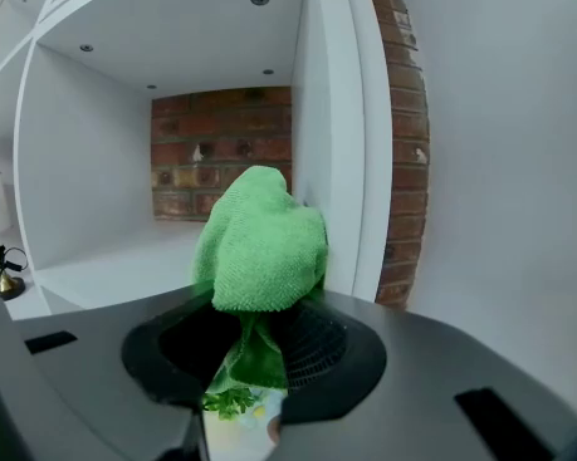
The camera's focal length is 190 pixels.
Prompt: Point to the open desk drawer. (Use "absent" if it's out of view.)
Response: absent

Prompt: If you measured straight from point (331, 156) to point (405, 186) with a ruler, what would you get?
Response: Close to 16.4 inches.

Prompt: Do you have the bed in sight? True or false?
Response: False.

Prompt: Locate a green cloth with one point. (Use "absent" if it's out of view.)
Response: (262, 239)

